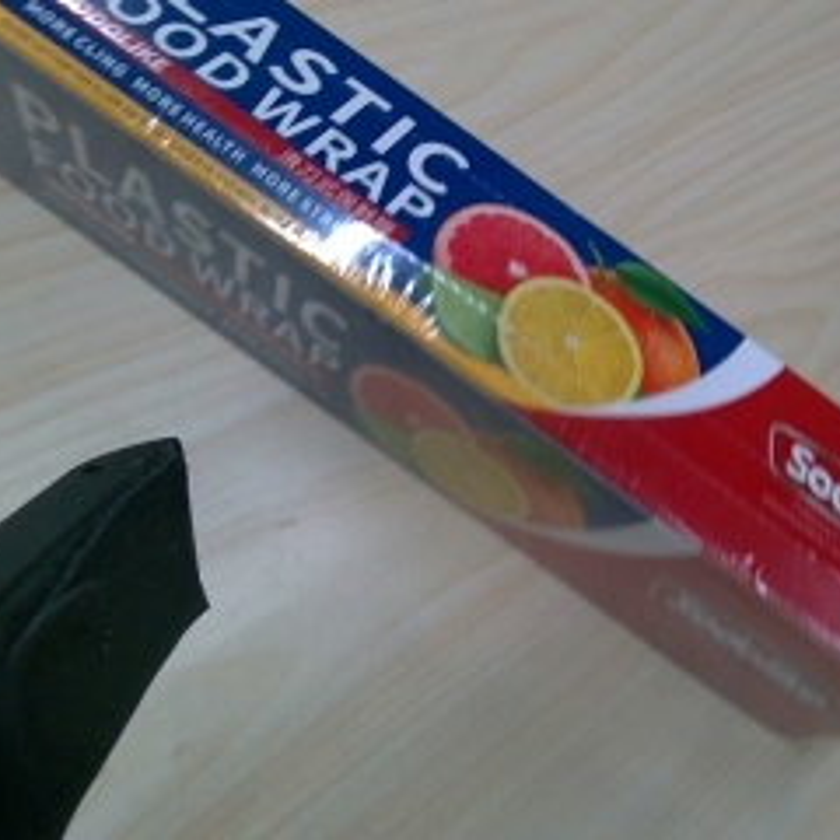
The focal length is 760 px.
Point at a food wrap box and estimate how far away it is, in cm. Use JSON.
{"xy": [190, 120], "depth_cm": 14.4}
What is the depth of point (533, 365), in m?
0.147
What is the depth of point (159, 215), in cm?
16.0
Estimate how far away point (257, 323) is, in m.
0.173
